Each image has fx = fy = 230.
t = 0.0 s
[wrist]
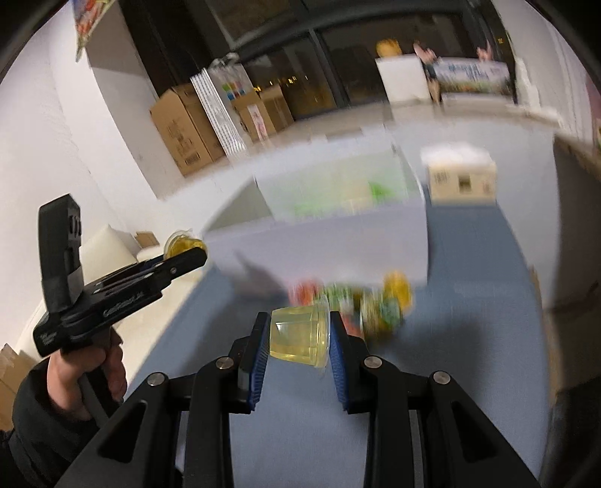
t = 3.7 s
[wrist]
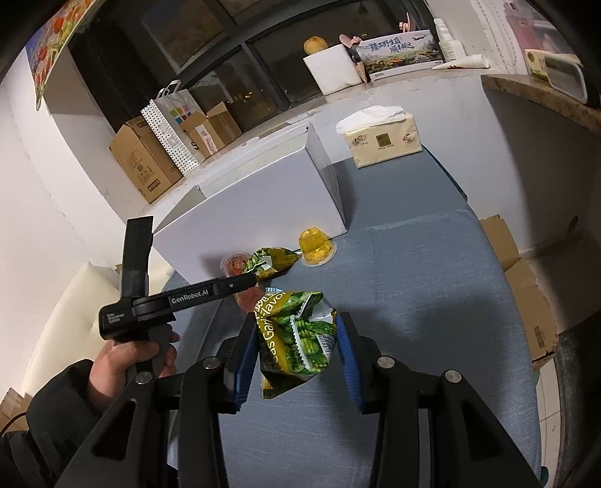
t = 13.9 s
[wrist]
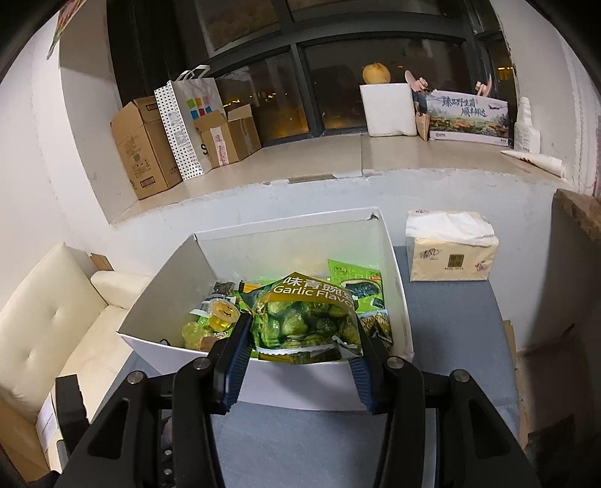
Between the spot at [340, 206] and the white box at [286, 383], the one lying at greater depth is the spot at [340, 206].
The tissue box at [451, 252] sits 25.9 cm from the camera.
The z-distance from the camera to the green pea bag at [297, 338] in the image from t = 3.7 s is 10.8 cm.
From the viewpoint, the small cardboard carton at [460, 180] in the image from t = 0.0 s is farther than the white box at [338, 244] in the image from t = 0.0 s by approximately 6.0 cm.
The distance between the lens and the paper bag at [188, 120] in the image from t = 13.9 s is 65.0 cm.
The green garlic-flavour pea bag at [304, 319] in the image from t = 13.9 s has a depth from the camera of 9.2 cm.
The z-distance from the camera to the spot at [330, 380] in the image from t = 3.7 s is 16.4 cm.
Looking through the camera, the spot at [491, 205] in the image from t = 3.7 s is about 50.8 cm away.
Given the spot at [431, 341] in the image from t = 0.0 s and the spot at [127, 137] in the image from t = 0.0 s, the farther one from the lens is the spot at [127, 137] in the image from t = 0.0 s.
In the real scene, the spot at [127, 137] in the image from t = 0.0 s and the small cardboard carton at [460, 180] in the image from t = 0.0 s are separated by 112.0 cm, point to point.
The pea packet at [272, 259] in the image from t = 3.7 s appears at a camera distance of 27.0 cm.
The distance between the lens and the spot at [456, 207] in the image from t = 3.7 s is 22.1 cm.
